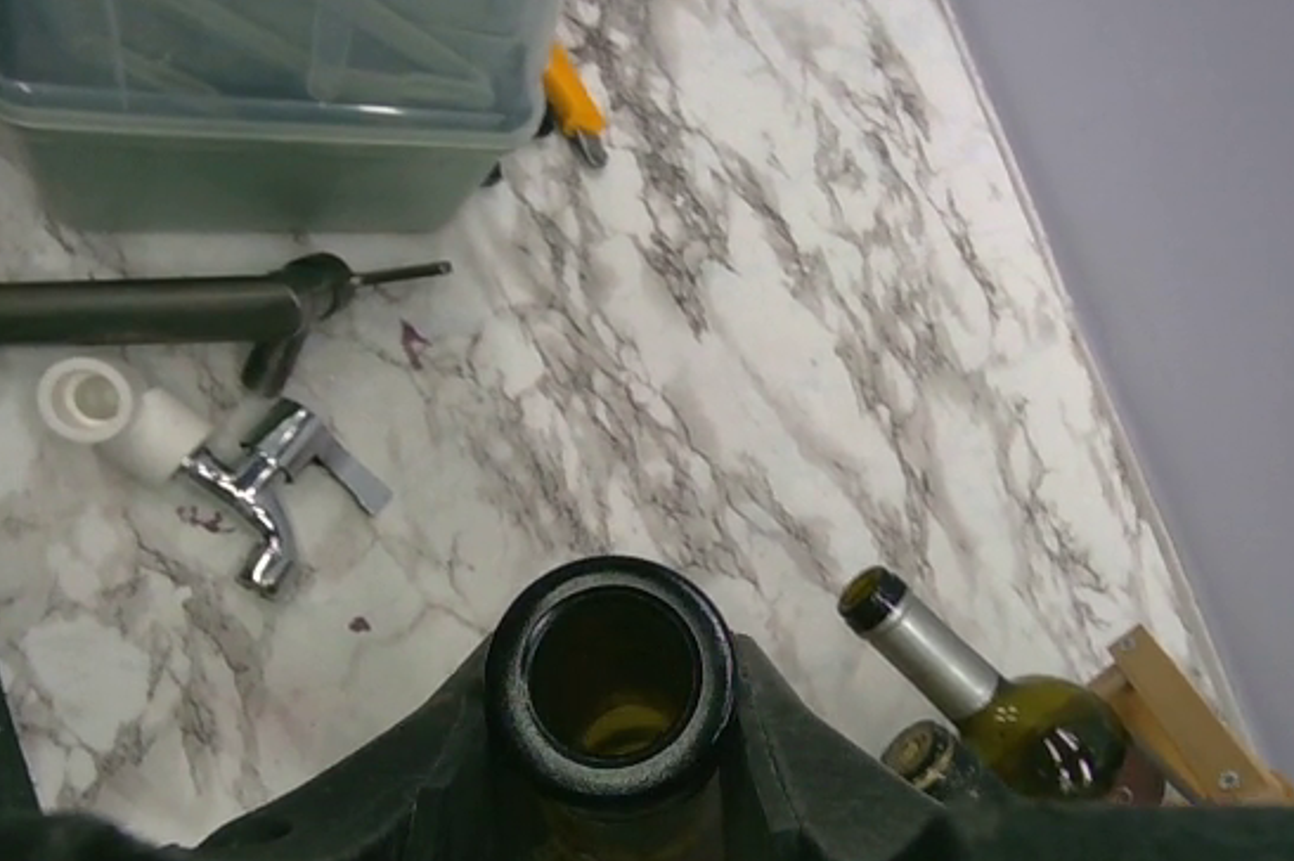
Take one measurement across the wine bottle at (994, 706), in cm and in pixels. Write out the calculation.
Real size ≈ 13.2 cm
Opposite edges: (840, 613), (1116, 779)
Size in the image = √((1116 − 840)² + (779 − 613)²) = 322 px
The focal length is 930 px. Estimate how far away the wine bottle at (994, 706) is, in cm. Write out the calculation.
Distance from the camera = focal length × real size / size in the image = 930 × 13.2 / 322 = 38.1 cm
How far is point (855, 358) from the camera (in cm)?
60.6
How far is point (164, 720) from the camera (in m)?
0.393
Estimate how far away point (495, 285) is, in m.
0.505
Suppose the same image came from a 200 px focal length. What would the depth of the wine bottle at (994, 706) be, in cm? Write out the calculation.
Distance from the camera = focal length × real size / size in the image = 200 × 13.2 / 322 = 8.2 cm
